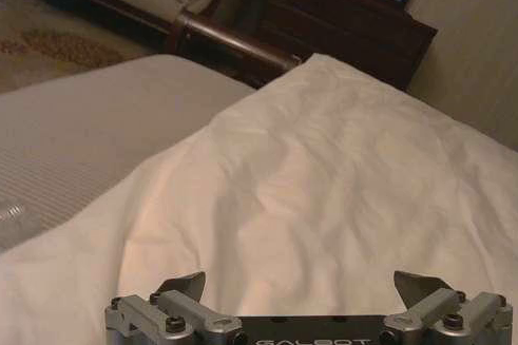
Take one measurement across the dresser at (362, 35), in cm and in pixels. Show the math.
Physical size ≈ 109.1 cm
Edge pixels: (266, 0), (423, 57)
Size in the image = √((423 - 266)² + (57 - 0)²) = 167 px
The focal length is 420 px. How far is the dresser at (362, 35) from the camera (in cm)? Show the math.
Depth = focal length · physical size / size in the image = 420 · 109.1 / 167 = 274.4 cm
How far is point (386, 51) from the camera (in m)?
2.721
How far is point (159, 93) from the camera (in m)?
1.085
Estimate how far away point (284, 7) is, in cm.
274.1
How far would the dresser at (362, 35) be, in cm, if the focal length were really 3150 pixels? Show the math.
Depth = focal length · physical size / size in the image = 3150 · 109.1 / 167 = 2057.9 cm
